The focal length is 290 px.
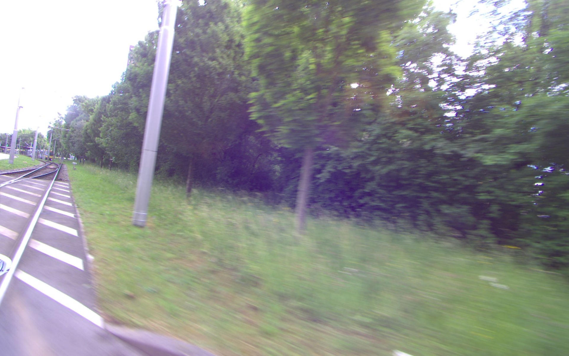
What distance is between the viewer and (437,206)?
1011 cm

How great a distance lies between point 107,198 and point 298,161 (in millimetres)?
8522

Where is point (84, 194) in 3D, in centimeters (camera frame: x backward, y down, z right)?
(-1214, 34, -836)

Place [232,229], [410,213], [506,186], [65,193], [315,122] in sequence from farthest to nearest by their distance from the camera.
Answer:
[65,193]
[410,213]
[506,186]
[232,229]
[315,122]

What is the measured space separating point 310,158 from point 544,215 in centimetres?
661

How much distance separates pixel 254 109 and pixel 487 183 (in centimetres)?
695

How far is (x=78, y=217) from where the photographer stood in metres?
7.77

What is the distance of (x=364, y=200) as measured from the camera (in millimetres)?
10945

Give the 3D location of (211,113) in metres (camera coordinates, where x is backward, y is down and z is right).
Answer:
(-15.11, -3.58, -3.83)

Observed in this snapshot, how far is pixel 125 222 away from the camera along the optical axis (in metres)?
8.07

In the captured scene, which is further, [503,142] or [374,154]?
[374,154]

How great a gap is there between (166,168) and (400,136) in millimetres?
29659

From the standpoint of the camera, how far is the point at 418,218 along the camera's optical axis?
988cm

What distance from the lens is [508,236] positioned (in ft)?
28.2

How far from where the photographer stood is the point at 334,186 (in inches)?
474

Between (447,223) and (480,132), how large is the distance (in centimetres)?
286

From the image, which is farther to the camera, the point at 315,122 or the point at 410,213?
the point at 410,213

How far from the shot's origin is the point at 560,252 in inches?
266

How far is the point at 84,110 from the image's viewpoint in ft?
242

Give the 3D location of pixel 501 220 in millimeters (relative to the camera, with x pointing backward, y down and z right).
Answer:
(-8799, 988, 6499)

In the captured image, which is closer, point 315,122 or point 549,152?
point 315,122

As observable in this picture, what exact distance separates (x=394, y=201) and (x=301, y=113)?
633 cm

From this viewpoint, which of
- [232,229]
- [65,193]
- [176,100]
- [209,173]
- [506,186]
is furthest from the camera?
[209,173]
